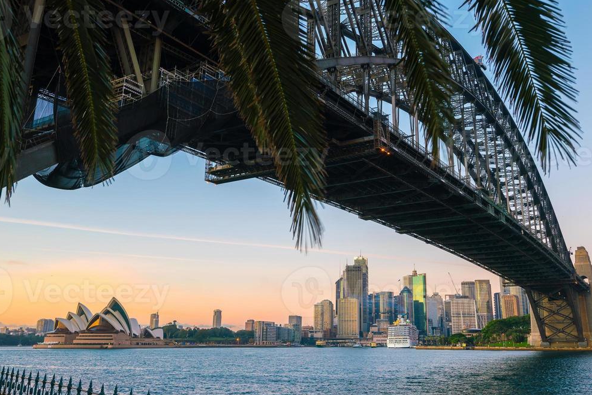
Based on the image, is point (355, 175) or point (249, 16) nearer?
point (249, 16)

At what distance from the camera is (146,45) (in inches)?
885

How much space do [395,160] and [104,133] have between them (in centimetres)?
3043

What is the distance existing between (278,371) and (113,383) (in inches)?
1088

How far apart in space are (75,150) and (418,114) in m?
14.9

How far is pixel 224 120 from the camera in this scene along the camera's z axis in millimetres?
23565

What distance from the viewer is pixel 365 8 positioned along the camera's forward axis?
34193 mm

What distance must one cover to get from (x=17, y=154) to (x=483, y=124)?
66235 millimetres

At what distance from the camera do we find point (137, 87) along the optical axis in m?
19.1

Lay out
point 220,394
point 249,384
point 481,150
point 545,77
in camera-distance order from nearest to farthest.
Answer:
point 545,77
point 220,394
point 249,384
point 481,150

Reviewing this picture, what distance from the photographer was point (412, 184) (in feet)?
128

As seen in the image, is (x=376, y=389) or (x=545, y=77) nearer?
(x=545, y=77)

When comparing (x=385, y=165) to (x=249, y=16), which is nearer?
(x=249, y=16)

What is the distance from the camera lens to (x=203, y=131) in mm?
23026

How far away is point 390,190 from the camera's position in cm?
4157

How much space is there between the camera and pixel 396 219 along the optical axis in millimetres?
50009

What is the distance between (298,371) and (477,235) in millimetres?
32695

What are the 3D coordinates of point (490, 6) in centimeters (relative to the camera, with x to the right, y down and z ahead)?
(145, -142, 380)

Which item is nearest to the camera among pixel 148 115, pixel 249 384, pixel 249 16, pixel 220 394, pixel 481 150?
pixel 249 16

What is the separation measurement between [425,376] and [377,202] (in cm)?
2402

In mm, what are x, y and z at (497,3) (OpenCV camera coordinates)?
(1502, -1451, 3794)

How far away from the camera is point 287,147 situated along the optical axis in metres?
4.22

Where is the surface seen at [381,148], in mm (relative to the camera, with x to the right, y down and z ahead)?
(5101, -2927, 31144)
